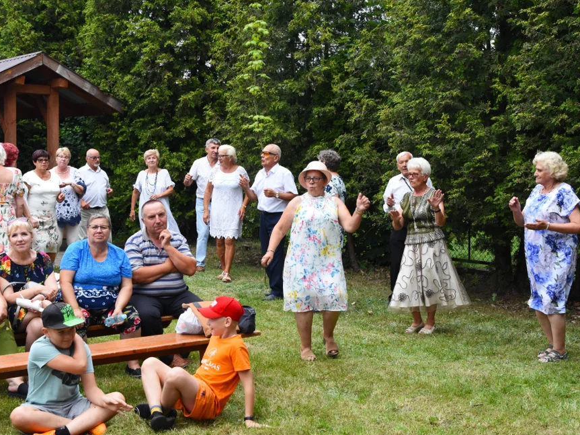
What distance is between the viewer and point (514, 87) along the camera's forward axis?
8799mm

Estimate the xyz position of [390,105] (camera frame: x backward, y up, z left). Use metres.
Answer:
(-10.39, 1.59, -1.42)

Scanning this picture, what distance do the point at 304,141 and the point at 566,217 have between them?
611cm

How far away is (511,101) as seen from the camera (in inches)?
332

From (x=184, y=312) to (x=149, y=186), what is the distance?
548 cm

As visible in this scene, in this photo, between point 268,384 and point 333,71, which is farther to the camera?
point 333,71

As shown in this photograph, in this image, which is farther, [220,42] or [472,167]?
[220,42]

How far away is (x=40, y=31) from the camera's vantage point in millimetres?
18668

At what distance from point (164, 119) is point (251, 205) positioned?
4.05 metres

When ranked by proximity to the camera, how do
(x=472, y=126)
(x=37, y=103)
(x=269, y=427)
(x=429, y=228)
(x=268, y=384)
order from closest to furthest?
(x=269, y=427), (x=268, y=384), (x=429, y=228), (x=472, y=126), (x=37, y=103)

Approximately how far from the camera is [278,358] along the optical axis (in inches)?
242

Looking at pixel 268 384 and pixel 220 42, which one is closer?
pixel 268 384

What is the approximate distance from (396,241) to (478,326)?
1.27m

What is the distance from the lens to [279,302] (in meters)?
8.68

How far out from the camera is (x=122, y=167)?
1476cm

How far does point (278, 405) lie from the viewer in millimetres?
4956

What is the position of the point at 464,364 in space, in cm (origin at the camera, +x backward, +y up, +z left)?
(-617, -123, -146)

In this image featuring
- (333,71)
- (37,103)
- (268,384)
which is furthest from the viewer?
(37,103)

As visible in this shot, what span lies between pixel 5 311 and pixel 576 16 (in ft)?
21.1

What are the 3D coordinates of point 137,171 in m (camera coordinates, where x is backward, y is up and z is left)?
(-14.57, 0.93, 3.06)

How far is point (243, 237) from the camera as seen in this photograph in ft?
47.3

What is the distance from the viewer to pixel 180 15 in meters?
14.5

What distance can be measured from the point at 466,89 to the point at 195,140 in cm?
689
